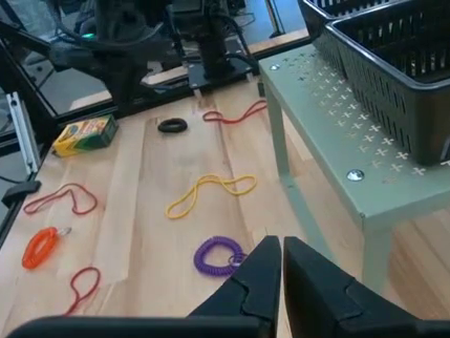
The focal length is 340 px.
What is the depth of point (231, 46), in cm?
69.4
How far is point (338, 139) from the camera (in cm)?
20.9
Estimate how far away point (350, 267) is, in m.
0.315
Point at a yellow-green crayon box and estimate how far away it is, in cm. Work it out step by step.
Pixel: (86, 135)
Edge pixels: (54, 143), (116, 128)
Apparent span = sqrt((116 - 54)^2 + (143 - 128)^2) = 64 px
Physical span ≈ 11.1 cm
Depth = focal length * physical span / apparent span = 340 * 11.1 / 64 = 59.0 cm
